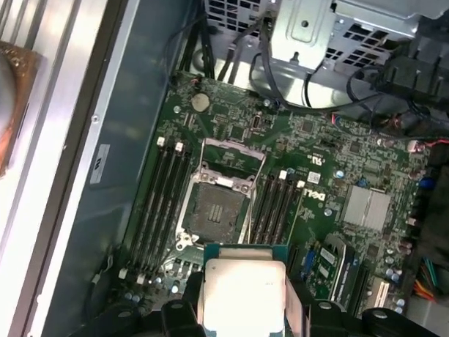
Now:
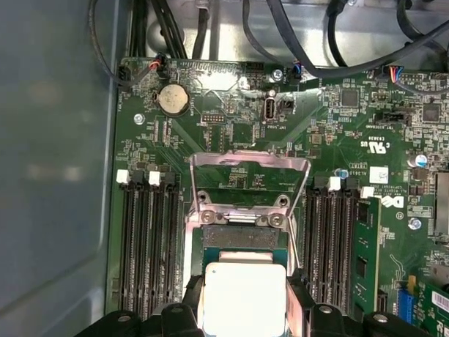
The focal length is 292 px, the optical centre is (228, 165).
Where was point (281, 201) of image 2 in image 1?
[251, 179]
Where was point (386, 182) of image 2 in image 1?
[317, 182]
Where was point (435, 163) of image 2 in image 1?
[350, 178]
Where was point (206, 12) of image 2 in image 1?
[233, 51]
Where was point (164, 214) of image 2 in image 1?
[178, 170]
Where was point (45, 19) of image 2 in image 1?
[149, 53]
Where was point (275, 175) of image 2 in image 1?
[250, 162]
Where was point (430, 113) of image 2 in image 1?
[354, 148]
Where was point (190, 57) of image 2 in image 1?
[216, 77]
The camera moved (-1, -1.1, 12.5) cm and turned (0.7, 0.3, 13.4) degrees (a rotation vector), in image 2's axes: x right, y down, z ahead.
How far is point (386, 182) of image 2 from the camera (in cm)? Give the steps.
Same point in image 1: (317, 182)
Lens distortion: small
Corrected for the turn = (317, 182) rotated by (-0.7, -0.3, -13.4) degrees = (317, 165)
Parallax in x = 317 - 386 = -69 px
Pixels from centre = 317 - 228 = 89 px
Depth = (focal length * move right - pixels from centre * move ahead) / parallax = (292 * (-1) - 89 * 12.5) / (-69) = (-292 - 1112.5) / (-69) = -1404.5 / (-69) = 20.4 cm
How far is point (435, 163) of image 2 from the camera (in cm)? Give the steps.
Same point in image 1: (350, 178)
Lens distortion: small
Corrected for the turn = (350, 178) rotated by (-0.7, -0.3, -13.4) degrees = (348, 153)
Parallax in x = 348 - 435 = -87 px
Pixels from centre = 348 - 228 = 120 px
Depth = (focal length * move right - pixels from centre * move ahead) / parallax = (292 * (-1) - 120 * 12.5) / (-87) = (-292 - 1500) / (-87) = -1792 / (-87) = 20.6 cm
